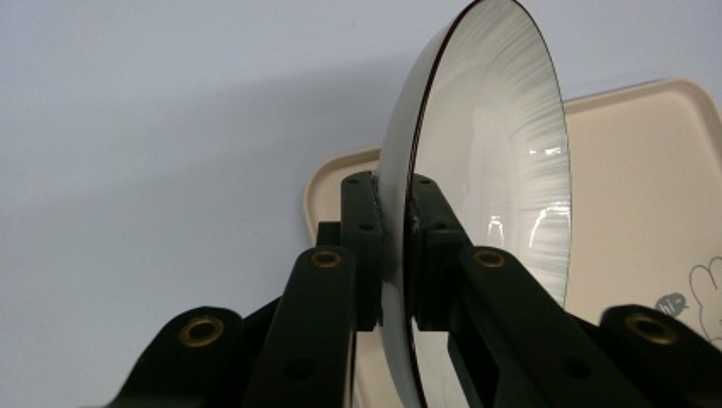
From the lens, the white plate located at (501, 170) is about 17.8 cm away.
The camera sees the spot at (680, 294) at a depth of 30.1 cm.
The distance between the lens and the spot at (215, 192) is 23.9 cm.
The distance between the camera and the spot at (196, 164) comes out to 23.9 cm.
